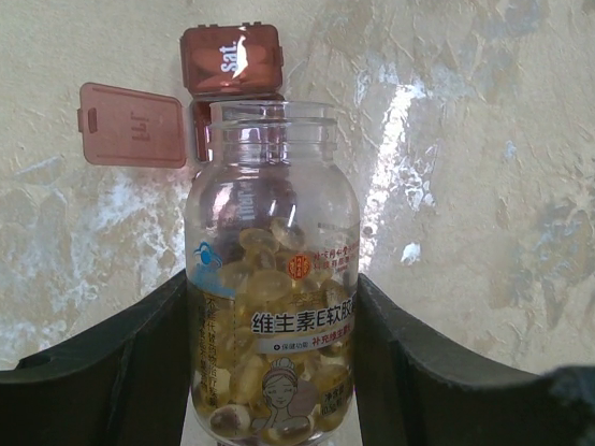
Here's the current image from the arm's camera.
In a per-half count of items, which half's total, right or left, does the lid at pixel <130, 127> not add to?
right
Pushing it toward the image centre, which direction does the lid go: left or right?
right
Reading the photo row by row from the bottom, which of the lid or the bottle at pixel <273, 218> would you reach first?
the bottle
